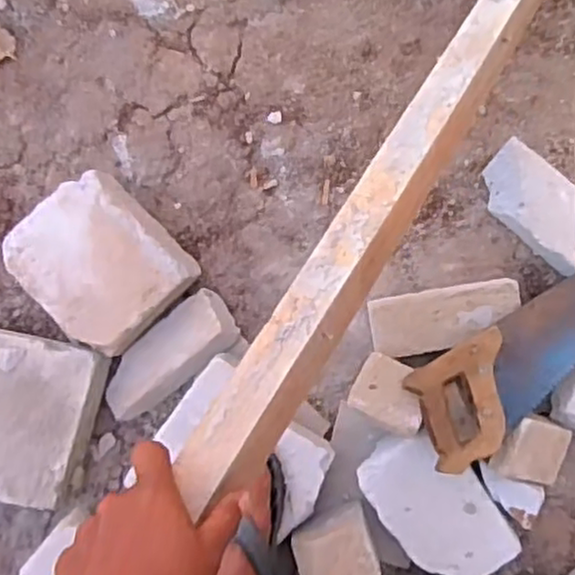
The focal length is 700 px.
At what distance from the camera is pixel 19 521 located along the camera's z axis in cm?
102.3

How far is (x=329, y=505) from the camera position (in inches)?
37.71

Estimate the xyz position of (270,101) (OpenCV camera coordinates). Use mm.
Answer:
(-21, -266, 991)

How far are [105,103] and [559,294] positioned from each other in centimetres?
66.8

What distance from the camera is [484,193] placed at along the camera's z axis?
3.160ft

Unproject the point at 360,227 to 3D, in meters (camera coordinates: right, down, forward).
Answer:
(0.058, -0.047, 0.533)

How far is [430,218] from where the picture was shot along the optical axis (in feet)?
3.217

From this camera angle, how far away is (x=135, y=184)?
1008mm

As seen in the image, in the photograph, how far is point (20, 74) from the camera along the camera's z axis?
3.340 feet

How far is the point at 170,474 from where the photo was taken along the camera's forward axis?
0.469 meters

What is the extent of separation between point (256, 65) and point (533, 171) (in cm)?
41.7

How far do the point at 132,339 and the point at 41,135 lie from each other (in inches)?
12.68

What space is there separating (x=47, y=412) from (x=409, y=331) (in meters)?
0.467

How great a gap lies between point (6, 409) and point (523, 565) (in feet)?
2.304

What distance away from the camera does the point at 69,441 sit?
94.9cm

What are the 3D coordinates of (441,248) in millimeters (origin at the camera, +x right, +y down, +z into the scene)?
(217, -57, 962)

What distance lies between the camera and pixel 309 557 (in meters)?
0.886

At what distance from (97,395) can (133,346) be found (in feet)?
0.249
